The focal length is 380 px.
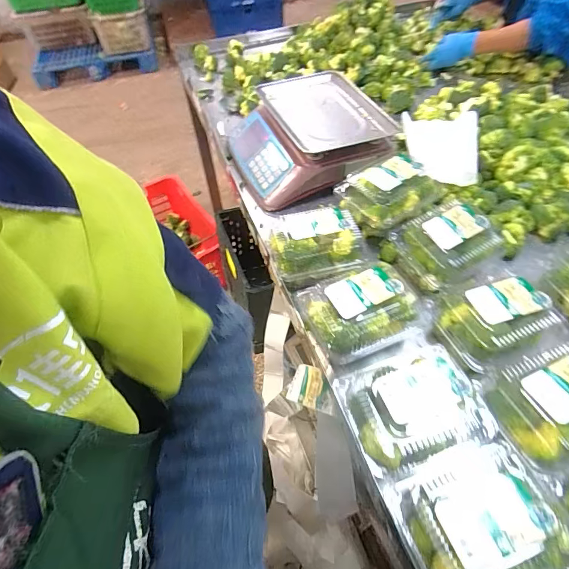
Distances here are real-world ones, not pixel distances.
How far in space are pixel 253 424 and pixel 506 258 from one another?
25.61 inches

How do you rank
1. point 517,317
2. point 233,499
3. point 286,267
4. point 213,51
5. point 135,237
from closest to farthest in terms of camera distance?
1. point 135,237
2. point 233,499
3. point 517,317
4. point 286,267
5. point 213,51

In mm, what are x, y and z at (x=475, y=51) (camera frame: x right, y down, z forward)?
(625, -760, 1235)

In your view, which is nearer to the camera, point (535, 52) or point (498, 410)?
point (498, 410)

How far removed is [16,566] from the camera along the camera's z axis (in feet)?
0.495

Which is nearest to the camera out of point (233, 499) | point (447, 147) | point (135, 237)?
point (135, 237)

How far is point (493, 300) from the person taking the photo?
1.863 feet

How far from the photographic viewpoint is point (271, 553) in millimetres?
1108

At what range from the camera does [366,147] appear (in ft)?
2.868

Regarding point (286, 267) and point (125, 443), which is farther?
point (286, 267)

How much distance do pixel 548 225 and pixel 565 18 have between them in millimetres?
762

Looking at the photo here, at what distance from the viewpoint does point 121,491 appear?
218mm

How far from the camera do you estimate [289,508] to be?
1.132 m

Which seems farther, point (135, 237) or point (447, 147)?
point (447, 147)

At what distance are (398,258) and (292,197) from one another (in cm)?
27.8

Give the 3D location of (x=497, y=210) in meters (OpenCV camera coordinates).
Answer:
(0.450, -0.155, 0.797)

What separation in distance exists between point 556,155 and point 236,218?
91.5 cm

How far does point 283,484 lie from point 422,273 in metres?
0.844

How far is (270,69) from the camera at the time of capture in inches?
49.15

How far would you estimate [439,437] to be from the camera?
1.489ft

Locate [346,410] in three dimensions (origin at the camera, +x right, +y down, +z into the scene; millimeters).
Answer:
(84, 173, 519)

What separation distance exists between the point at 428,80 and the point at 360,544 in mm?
1434

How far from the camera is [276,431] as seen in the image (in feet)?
4.394
